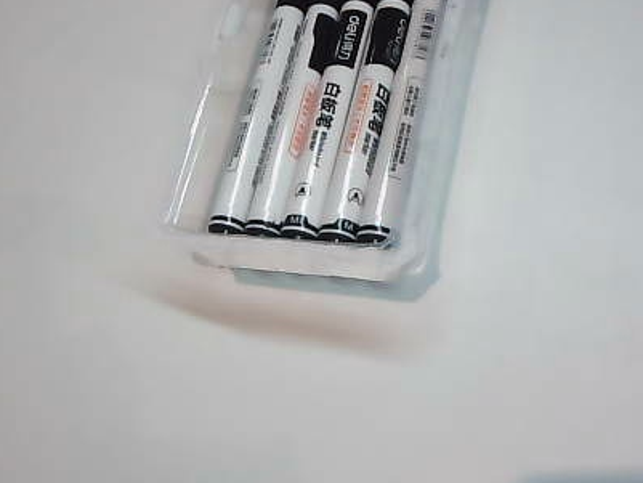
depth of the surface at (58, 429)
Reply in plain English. The camera is 29 centimetres from the surface at (58, 429).
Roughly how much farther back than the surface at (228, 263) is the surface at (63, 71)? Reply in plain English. It's 11 centimetres farther away.
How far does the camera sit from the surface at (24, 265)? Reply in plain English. 33 centimetres from the camera.
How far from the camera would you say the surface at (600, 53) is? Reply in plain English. 29 centimetres.
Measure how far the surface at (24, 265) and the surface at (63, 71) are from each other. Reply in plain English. The distance is about 11 centimetres.
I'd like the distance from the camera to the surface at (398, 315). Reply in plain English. About 27 centimetres from the camera.
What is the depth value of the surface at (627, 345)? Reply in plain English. That's 24 centimetres.
